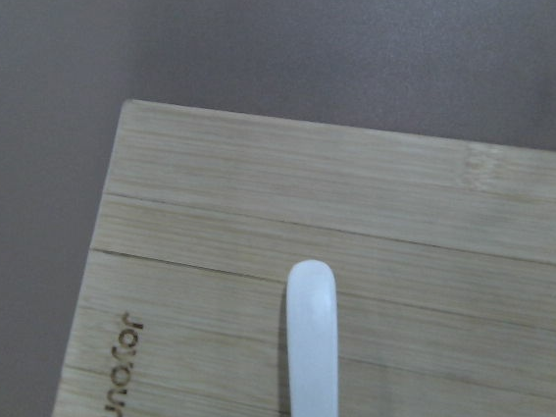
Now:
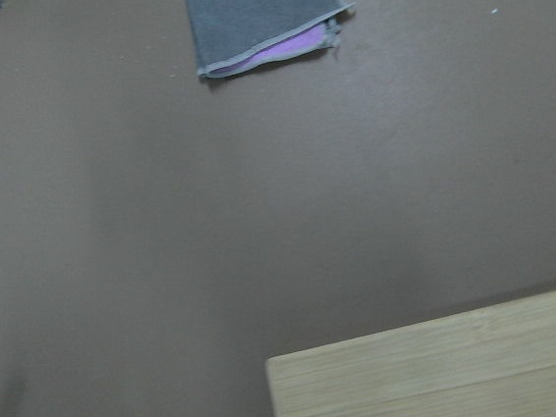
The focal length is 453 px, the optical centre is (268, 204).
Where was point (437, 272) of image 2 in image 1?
[447, 73]
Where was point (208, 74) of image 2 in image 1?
out of view
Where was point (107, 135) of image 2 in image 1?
out of view
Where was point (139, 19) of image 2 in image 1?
out of view
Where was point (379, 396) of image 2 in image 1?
[269, 209]
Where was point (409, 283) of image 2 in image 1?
[395, 73]
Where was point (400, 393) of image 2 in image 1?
[304, 217]
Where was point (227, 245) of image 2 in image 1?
out of view
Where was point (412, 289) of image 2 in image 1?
[395, 85]
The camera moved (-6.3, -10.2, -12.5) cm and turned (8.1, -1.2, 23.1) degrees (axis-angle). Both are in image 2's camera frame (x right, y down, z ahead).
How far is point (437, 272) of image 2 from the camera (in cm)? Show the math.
In image 1: (447, 73)
Lens distortion: small
With the camera's turn undone = (447, 73) rotated by (-8.1, 1.2, -23.1) degrees = (399, 79)
Shift in y = 79 − 272 = -193 px
Pixels from centre = 79 − 204 = -125 px
Depth = (focal length × move down − pixels from centre × move ahead) ÷ shift = (453 × (-10.2) − (-125) × (-12.5)) ÷ (-193) = (-4620.6 − 1562.5) ÷ (-193) = -6183.1 ÷ (-193) = 32.0 cm
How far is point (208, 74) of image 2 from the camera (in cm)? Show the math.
In image 1: out of view, so can't triangulate
Depth by eye ≈ 39.1 cm
